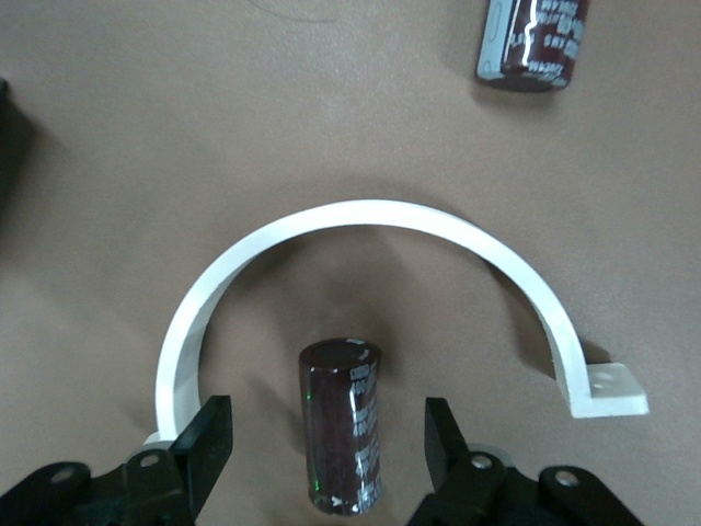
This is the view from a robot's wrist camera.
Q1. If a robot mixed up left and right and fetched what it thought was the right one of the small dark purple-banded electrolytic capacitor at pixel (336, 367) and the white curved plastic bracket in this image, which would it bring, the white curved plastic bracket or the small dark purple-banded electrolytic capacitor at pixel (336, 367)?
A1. The small dark purple-banded electrolytic capacitor

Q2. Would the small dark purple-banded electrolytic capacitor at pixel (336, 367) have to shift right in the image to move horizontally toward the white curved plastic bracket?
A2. Yes

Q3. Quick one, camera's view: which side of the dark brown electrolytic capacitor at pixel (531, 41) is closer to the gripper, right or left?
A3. Left

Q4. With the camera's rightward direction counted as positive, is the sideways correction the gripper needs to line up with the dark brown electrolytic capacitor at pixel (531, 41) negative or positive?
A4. Positive

